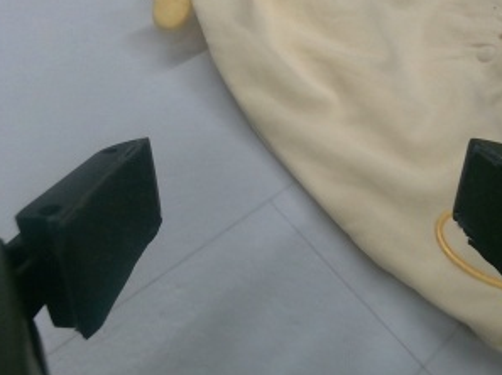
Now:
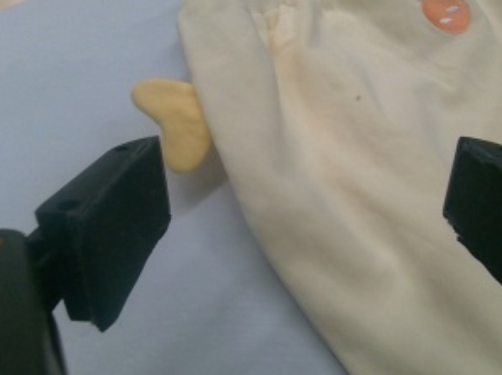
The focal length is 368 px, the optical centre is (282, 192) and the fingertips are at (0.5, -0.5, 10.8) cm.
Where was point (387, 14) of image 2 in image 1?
out of view
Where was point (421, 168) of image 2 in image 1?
[361, 35]
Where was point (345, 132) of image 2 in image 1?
[304, 15]
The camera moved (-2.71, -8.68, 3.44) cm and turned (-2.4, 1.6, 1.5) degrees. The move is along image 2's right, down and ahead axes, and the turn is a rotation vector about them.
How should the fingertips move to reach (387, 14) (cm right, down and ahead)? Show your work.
Match in image 1: out of view, so can't triangulate
Depth by eye ~ 22.2 cm
Right of the camera ~ 6.4 cm
Down from the camera ~ -10.9 cm
Offset = (right, down, depth) - fingertips = (6.4, -10.9, 22.2) - (0.5, -0.5, 10.8) = (5.9, -10.4, 11.4) cm
Would closing now pinch that exact spot? no
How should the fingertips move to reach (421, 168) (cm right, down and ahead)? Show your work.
Match in image 1: (361, 35)
Lens distortion: small
With the camera's turn undone = (361, 35) rotated by (2.4, -1.6, -1.5) degrees = (347, 15)
Disparity in y = 15 - 168 = -153 px
Pixels from centre = 15 - 192 = -177 px
Depth = (focal length * move down - pixels from centre * move ahead) / disparity = (368 * (-8.68) - (-177) * 3.44) / (-153) = (-3194.24 - (-608.88)) / (-153) = -2585.36 / (-153) = 16.9 cm
Right of the camera = (x - centre x) * depth / focal length = (421 - 282) * 16.9 / 368 = 6.4 cm
Down from the camera = (y - centre y) * depth / focal length = (168 - 192) * 16.9 / 368 = -1.1 cm
Offset = (right, down, depth) - fingertips = (6.4, -1.1, 16.9) - (0.5, -0.5, 10.8) = (5.9, -0.6, 6.1) cm
Would closing now pinch that exact spot? no
